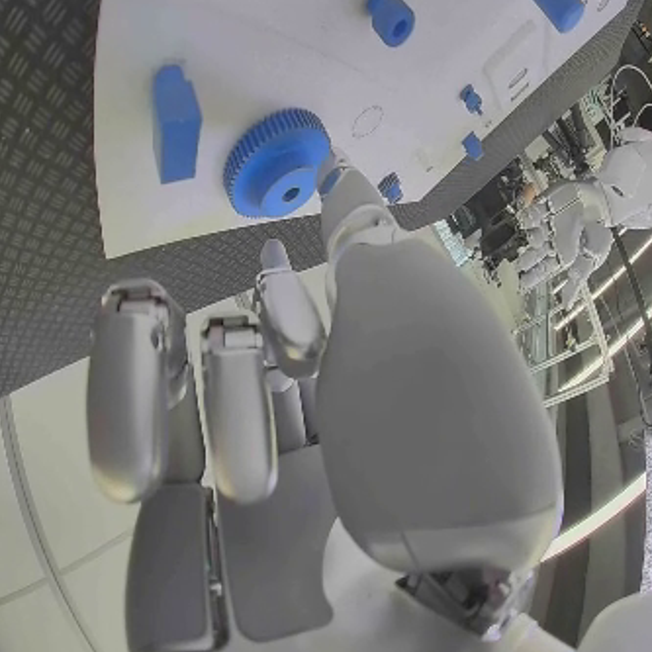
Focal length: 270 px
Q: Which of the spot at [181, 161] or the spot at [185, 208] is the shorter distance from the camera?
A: spot at [181, 161]
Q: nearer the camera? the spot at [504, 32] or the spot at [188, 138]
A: spot at [188, 138]
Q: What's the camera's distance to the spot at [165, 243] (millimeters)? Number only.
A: 145
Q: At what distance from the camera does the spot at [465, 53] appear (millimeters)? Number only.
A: 119
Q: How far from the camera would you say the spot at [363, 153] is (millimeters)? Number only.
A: 177
